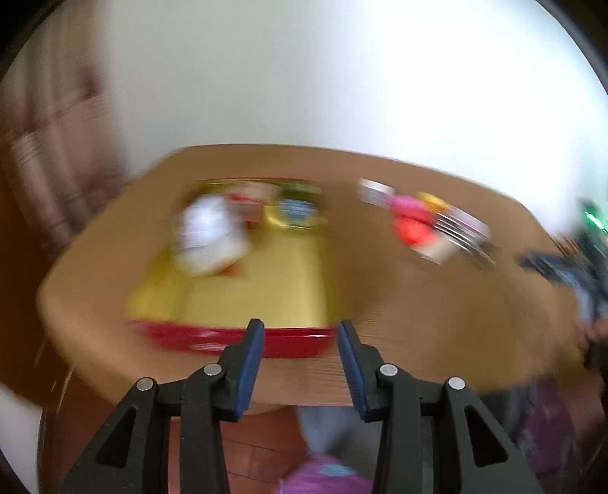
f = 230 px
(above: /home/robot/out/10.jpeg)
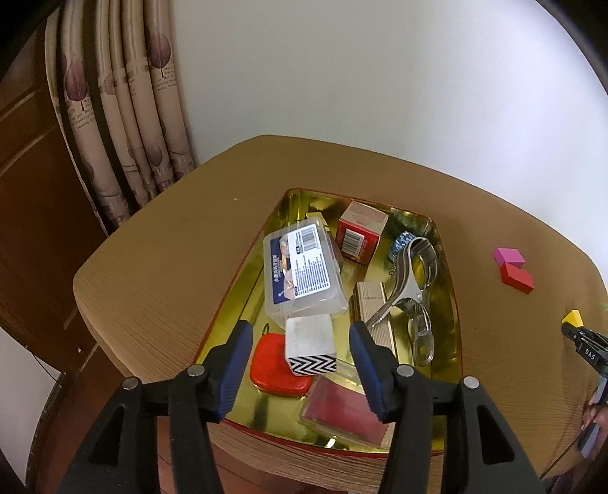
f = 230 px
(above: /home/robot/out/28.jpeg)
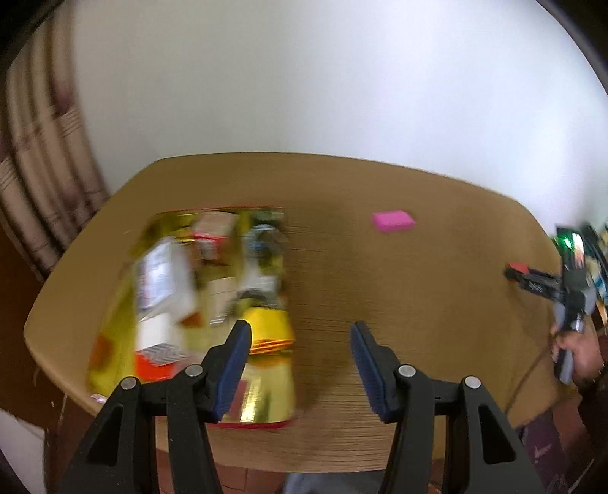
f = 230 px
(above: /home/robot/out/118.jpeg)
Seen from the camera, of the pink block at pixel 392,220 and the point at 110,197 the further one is the point at 110,197.
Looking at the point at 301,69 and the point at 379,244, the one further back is the point at 301,69.
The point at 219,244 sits 26 cm from the camera.
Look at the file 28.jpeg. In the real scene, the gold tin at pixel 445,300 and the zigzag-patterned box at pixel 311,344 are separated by 13 cm, point to point.
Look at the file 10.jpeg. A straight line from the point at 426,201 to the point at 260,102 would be 46 cm long.
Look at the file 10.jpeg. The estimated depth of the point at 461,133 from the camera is 46 cm.
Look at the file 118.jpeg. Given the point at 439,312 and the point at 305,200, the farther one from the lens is the point at 305,200.
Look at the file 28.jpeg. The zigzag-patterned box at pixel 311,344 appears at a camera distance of 13 cm.
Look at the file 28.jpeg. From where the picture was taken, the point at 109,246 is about 28 cm away.
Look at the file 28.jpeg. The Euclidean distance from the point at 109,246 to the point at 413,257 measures 43 cm.
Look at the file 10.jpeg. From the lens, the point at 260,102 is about 49 cm away.
